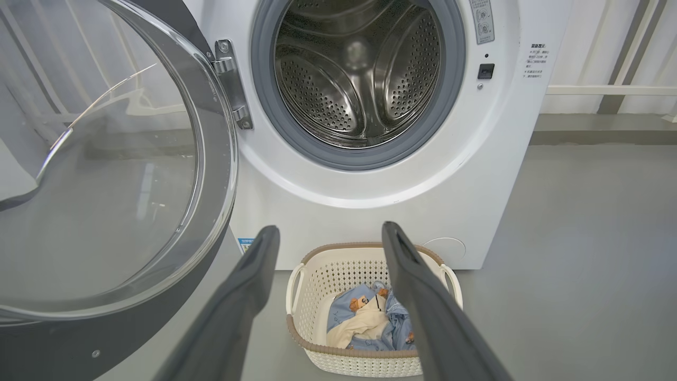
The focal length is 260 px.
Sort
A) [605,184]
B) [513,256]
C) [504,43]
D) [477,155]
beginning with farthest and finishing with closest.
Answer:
[605,184], [513,256], [477,155], [504,43]

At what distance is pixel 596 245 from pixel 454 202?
0.49 metres

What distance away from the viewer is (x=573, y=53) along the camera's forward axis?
1.06 metres

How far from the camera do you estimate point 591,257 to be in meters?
0.62

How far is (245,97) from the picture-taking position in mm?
408

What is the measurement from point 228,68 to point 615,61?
1566 millimetres

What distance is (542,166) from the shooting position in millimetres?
991

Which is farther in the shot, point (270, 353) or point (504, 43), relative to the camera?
point (270, 353)

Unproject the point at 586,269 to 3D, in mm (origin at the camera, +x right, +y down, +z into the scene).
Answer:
(580, 194, 589)

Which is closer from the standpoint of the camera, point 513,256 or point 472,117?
point 472,117

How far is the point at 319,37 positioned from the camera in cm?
64.8

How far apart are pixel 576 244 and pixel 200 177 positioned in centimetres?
86.8

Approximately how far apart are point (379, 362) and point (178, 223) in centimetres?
32.8

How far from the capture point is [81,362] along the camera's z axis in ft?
0.70

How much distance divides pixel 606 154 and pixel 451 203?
1.07 meters

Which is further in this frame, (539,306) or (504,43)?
(539,306)

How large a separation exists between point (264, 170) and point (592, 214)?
92.8 cm

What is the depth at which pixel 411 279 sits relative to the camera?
0.08 meters

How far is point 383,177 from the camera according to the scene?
48.6 centimetres

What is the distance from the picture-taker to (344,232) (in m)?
0.54

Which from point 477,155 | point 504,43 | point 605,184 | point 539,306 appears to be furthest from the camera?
point 605,184

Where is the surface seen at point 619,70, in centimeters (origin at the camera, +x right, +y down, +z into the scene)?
(121.9, -50.5, 106.0)

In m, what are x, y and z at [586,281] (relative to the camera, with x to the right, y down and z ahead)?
(0.553, 0.213, 0.561)
